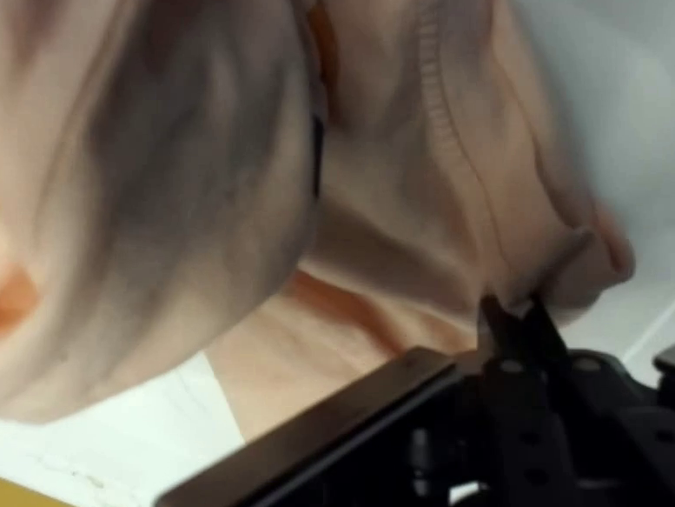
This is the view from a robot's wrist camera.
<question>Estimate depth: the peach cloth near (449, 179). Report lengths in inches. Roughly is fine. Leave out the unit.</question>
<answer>6</answer>
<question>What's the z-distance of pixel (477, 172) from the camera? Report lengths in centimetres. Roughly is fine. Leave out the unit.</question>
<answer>15</answer>
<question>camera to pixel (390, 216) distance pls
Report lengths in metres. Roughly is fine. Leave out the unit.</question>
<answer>0.16</answer>
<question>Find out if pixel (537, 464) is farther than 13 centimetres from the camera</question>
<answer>Nope.</answer>
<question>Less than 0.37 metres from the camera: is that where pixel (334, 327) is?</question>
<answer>Yep.</answer>
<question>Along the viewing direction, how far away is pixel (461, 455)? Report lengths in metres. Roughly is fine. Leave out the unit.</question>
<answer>0.12</answer>
